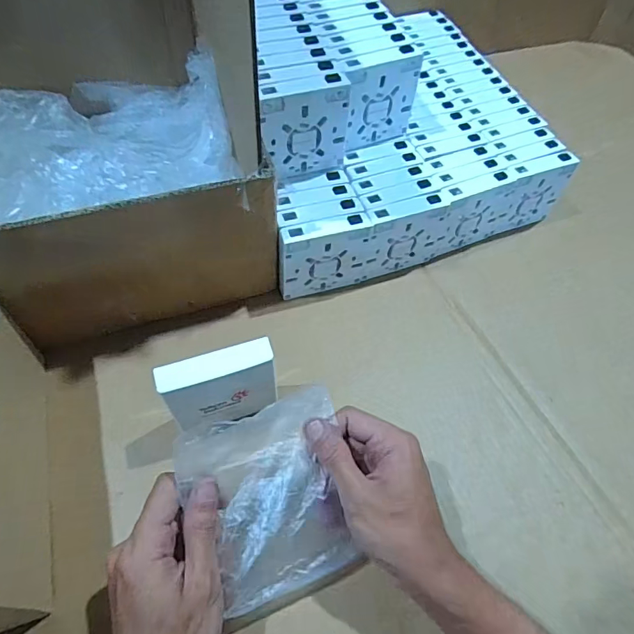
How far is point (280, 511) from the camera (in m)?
0.304
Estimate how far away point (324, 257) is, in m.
0.446
